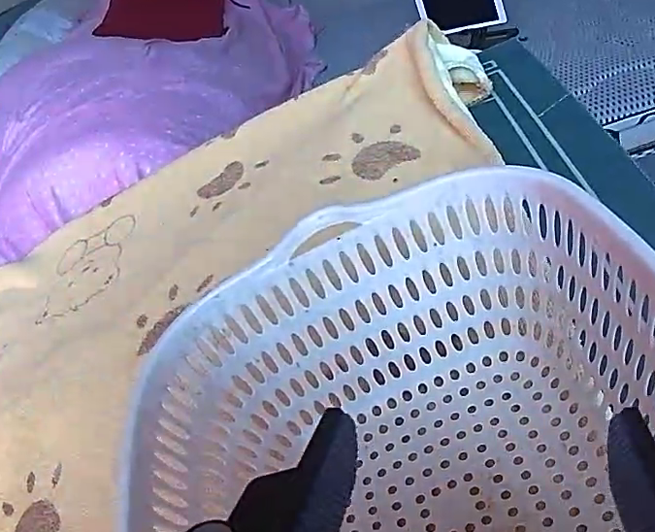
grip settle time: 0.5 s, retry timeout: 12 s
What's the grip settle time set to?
The grip settle time is 0.5 s.
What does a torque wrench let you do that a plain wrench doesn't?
It lets you tighten a fastener to a specific torque.
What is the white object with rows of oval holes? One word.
Basket
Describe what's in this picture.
A gripper's dark fingers are over an empty white plastic container full of holes, next to a cream cloth with brown paw prints, with shiny purple fabric and a tablet-like item behind.
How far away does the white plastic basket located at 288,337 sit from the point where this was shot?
~22.7 centimetres
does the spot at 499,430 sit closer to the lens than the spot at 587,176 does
yes
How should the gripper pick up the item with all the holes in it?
Pinch it firmly by the rim and lift slowly so it stays level.
